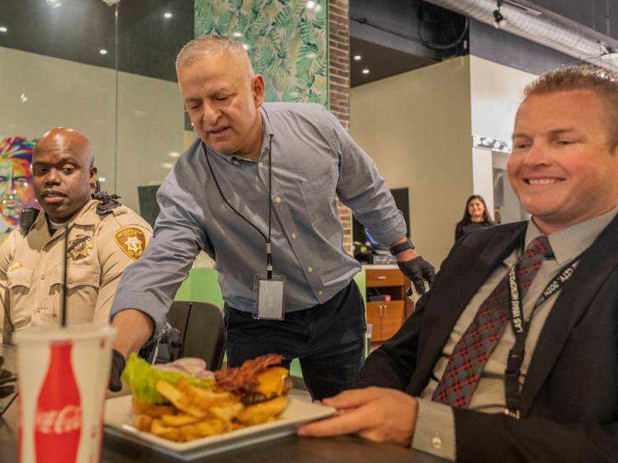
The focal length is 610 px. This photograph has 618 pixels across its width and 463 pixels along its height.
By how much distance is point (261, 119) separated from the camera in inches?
85.2

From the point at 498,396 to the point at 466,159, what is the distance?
26.4 ft

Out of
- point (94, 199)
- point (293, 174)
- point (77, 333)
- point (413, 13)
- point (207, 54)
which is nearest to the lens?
point (77, 333)

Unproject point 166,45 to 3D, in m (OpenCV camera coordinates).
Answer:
(-1.46, -1.89, 6.22)

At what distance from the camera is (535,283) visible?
136 centimetres

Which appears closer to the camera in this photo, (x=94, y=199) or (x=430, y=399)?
(x=430, y=399)

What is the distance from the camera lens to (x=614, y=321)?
1.15m

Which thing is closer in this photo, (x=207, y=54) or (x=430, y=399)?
(x=430, y=399)

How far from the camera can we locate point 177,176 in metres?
2.06

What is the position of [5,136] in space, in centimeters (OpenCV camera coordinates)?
(-257, -80, 509)

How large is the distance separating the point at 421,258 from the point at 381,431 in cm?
164

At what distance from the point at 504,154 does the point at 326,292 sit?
26.4 ft

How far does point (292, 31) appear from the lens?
5.49 m

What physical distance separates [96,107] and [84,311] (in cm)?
393

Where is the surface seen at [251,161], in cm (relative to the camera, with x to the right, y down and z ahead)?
(-20, -24, 212)

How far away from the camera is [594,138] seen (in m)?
1.33

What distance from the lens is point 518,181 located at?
4.70 ft

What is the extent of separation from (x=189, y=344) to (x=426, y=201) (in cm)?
771

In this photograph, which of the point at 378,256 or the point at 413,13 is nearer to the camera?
the point at 378,256

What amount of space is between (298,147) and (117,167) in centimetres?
399

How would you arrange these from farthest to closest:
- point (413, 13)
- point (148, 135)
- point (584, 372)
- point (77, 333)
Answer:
point (413, 13), point (148, 135), point (584, 372), point (77, 333)

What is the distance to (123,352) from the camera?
1293 millimetres

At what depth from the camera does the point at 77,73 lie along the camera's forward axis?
568 centimetres
